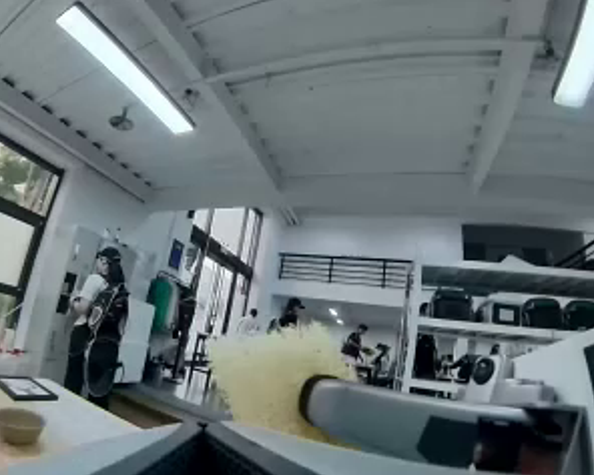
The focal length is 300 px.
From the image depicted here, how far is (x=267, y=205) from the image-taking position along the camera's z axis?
359.0 centimetres

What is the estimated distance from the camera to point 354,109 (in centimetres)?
251.9

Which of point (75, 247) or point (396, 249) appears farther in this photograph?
point (396, 249)

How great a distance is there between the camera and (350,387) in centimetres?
12.2

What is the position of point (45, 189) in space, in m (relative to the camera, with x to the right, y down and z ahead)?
(-2.881, -0.674, 2.763)

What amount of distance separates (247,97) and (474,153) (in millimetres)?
2064

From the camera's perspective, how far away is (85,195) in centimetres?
305.8

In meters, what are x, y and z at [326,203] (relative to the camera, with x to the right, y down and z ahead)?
(0.319, -0.371, 3.420)

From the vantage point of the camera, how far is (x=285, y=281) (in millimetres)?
5131

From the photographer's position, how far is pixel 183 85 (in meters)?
2.238

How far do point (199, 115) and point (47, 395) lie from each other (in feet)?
8.558

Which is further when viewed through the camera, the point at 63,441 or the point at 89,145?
the point at 89,145

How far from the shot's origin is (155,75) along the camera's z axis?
83.02 inches

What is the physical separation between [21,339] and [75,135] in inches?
94.11

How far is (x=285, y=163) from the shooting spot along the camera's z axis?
3.341 metres

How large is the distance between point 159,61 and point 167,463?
255.7 centimetres

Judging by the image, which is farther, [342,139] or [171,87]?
[342,139]
